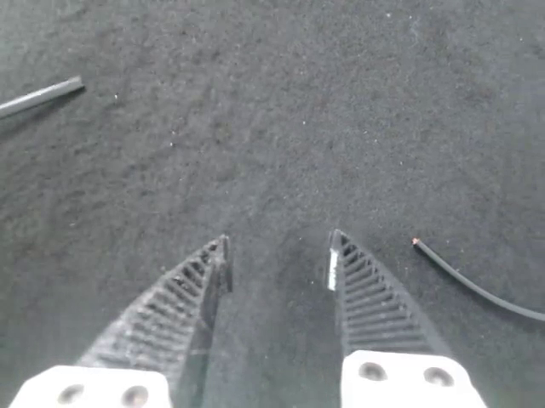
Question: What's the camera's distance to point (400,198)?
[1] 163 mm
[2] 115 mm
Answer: 1

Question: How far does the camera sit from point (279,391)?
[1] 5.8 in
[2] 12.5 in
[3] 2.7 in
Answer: 1

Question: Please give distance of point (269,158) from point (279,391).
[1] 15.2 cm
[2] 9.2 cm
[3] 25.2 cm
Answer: 2

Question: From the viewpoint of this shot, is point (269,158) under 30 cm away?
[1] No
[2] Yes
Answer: 2

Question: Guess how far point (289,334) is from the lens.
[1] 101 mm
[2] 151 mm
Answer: 2

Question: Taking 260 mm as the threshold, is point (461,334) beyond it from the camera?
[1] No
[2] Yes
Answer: 1

